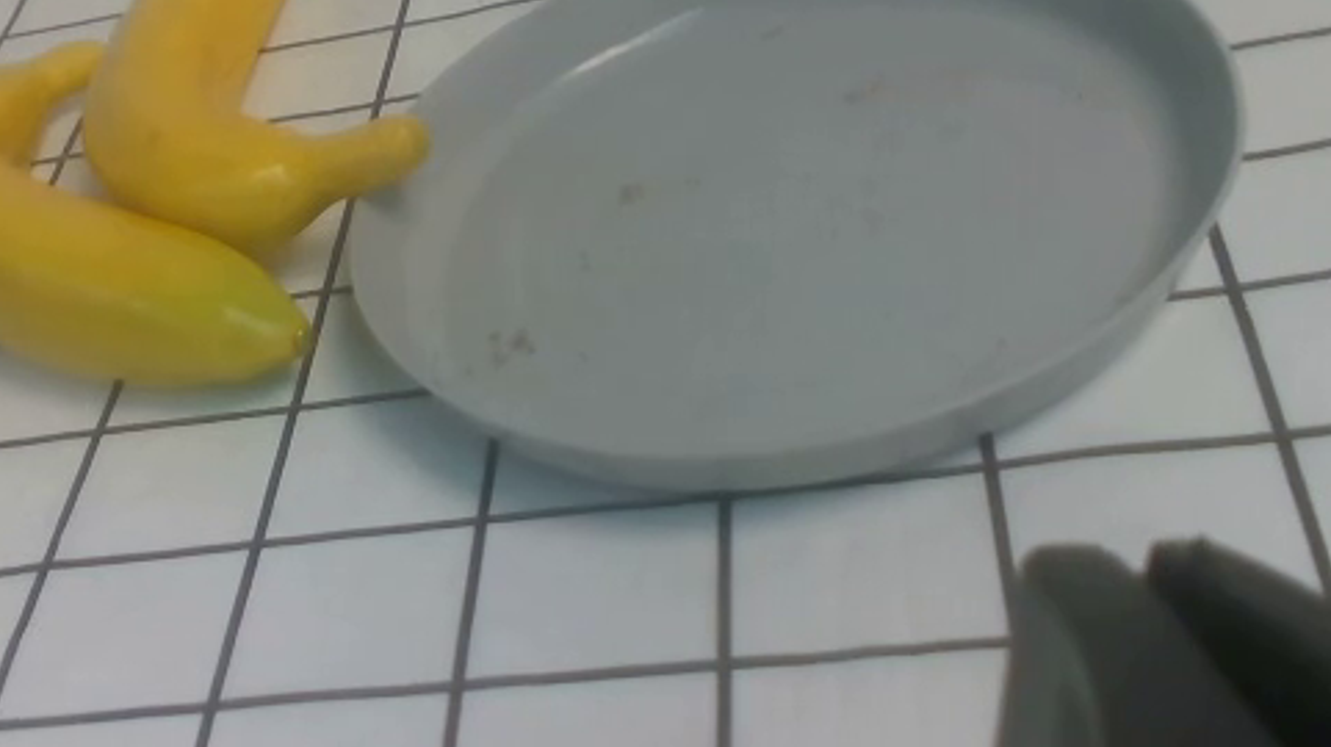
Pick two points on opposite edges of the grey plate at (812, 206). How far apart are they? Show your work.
Actual size ≈ 18.6 cm
Opposite edges: (351, 279), (1240, 126)
Apparent size = √((1240 − 351)² + (279 − 126)²) = 902 px
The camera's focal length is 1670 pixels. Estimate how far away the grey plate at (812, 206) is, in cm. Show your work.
Depth = focal length × actual size ÷ apparent size = 1670 × 18.6 ÷ 902 = 34.4 cm
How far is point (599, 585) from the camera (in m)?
0.31
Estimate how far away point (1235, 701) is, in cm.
8.6
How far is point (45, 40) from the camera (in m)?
0.55
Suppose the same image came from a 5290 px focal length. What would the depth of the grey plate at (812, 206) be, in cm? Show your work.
Depth = focal length × actual size ÷ apparent size = 5290 × 18.6 ÷ 902 = 109.1 cm
